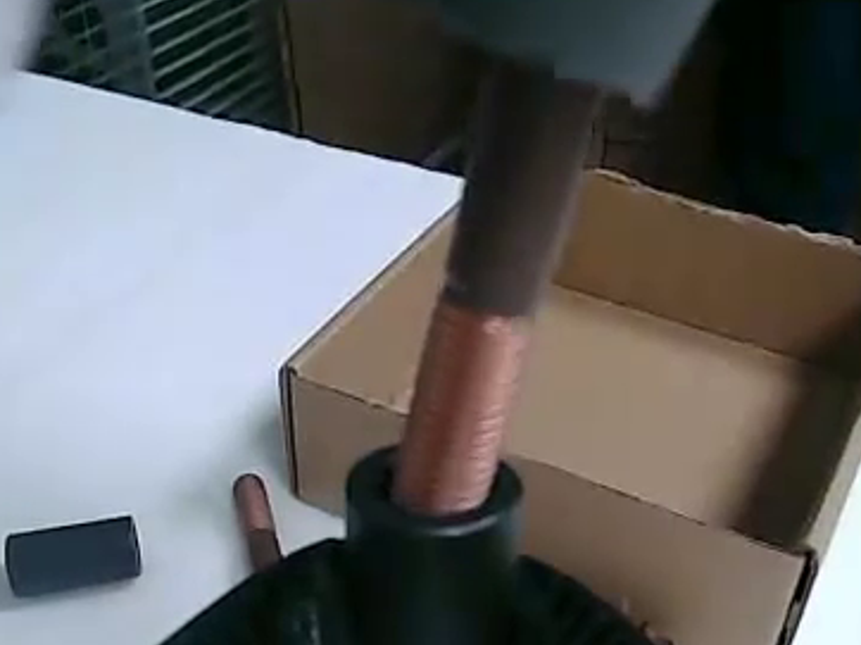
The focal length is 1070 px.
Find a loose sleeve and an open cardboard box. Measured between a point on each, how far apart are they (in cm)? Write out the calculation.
Loose sleeve: at (72, 555), depth ≈ 29.5 cm
Open cardboard box: at (631, 541), depth ≈ 27.1 cm
Difference across the image ≈ 15.0 cm
Depth difference = 29.5 - 27.1 = 2.4 cm
Distance = √(difference across the image² + depth difference²) = √(15.0² + 2.4²) = 15.2 cm
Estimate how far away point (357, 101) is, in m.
1.270
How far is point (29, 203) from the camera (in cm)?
46.9
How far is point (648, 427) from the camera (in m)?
0.363
